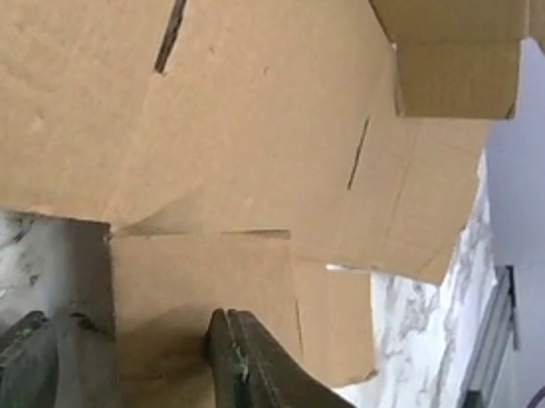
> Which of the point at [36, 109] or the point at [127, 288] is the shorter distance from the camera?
the point at [36, 109]
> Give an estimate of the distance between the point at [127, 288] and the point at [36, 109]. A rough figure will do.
4 cm
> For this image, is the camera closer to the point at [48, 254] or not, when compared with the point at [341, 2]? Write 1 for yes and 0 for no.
1
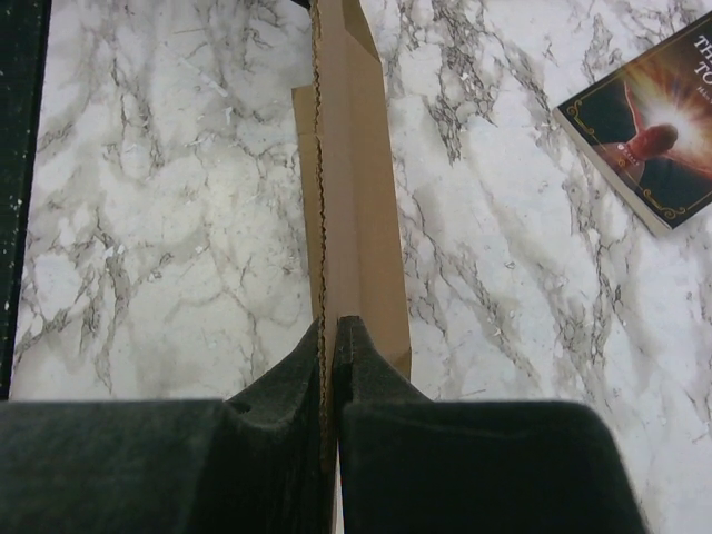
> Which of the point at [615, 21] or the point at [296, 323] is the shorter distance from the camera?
the point at [296, 323]
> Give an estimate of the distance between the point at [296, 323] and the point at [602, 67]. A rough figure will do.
37 cm
